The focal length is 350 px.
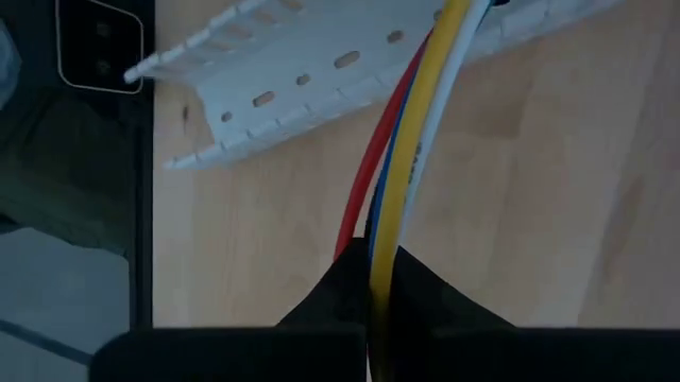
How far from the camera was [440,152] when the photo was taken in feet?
0.542

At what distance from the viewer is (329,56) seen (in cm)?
17.3

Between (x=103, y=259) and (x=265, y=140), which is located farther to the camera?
(x=103, y=259)

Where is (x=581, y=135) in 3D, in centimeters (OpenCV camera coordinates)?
(10.2, -2.5, 14.6)

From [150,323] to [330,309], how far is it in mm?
238

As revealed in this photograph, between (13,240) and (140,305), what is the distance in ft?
4.384

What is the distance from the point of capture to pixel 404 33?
0.527ft

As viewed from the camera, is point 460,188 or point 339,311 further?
point 460,188

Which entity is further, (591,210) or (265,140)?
(265,140)

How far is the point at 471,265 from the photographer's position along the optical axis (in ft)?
0.556

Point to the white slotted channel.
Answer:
(319,74)

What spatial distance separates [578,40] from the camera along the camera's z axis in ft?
0.464

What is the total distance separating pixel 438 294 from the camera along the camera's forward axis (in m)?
0.068

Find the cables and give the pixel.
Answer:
[409, 159]

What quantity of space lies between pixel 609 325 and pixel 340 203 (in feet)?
0.450

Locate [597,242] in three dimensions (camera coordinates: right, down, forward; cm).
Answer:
(11.2, 2.1, 15.1)

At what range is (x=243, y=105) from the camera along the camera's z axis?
7.55 inches

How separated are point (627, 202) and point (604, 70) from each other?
5.6 centimetres

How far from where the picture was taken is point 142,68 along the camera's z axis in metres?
0.187
